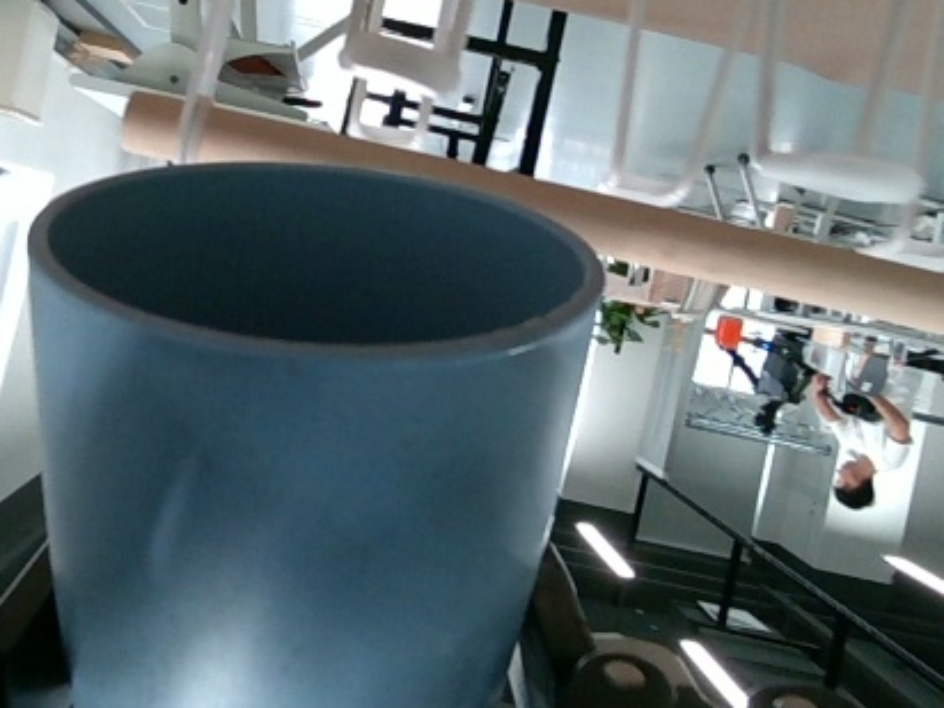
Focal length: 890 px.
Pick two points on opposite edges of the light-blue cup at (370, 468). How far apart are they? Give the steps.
Actual size: about 6.2 cm
Endpoints: (46, 468), (560, 468)
Apparent size = 560 - 46 = 514 px
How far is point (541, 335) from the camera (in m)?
0.10
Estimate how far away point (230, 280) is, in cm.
15.0
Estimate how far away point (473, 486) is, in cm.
9.8
